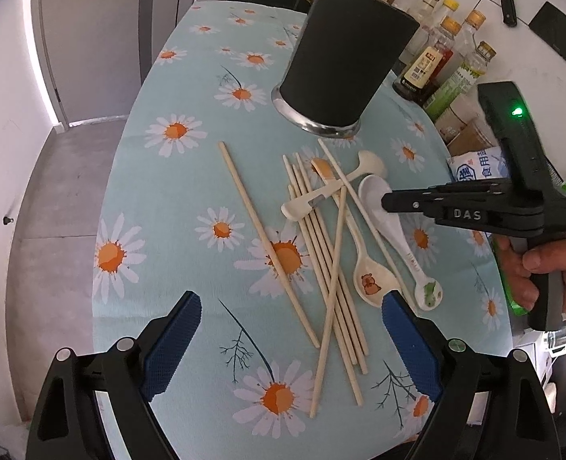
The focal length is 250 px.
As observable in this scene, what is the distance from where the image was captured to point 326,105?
0.787ft

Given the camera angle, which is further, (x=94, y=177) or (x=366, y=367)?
(x=94, y=177)

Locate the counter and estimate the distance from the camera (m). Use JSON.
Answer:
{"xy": [180, 183], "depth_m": 0.195}

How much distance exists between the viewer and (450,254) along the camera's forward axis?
24.7cm

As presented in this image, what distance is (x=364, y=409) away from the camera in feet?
0.497

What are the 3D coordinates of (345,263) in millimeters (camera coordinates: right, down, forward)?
(53, 28, 204)

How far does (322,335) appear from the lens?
0.567 ft

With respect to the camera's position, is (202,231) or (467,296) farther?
(467,296)

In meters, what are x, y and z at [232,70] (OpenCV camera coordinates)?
(-0.071, -0.216, 0.285)

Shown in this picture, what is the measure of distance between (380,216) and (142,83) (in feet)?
4.812

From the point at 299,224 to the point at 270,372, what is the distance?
0.389 ft

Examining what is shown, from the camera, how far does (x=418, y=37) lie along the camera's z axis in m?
0.353

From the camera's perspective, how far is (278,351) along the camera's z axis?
0.160m

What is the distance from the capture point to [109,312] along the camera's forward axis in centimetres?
13.8

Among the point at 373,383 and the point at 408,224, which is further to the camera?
the point at 408,224

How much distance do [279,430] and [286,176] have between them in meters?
0.212

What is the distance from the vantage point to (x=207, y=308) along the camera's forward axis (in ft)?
0.527

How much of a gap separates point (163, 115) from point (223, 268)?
0.176 m
